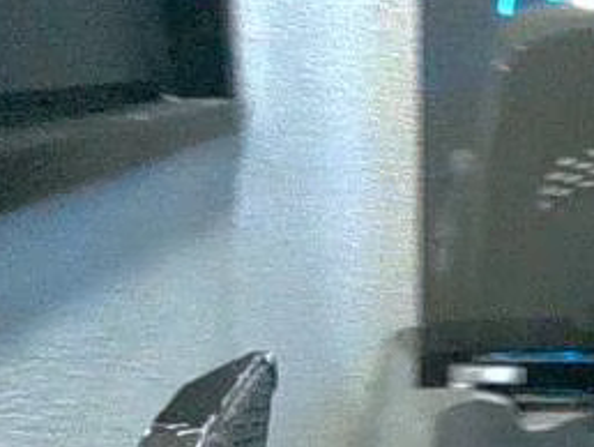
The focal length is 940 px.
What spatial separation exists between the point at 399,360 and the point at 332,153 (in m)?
0.179

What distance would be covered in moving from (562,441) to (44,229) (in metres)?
0.347

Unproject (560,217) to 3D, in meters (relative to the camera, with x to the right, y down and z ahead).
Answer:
(0.168, -0.004, 0.586)

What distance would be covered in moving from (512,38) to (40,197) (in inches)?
12.94

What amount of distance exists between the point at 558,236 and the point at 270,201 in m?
0.249

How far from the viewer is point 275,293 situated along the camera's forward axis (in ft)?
2.483

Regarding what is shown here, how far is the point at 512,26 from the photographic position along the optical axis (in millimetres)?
591

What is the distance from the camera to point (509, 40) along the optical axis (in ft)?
1.931

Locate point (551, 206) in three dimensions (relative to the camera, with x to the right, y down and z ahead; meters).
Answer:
(0.162, -0.011, 0.586)

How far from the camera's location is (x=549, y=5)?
1.913 feet

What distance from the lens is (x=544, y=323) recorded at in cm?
60.3

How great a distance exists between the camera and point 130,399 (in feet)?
1.579

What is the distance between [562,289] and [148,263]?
0.265 meters

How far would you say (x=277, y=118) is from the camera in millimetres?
766

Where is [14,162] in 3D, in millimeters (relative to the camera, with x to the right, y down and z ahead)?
(-107, -23, 369)

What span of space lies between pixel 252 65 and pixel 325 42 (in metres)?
0.062

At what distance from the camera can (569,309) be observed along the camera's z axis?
23.58 inches

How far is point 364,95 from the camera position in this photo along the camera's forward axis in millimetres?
761
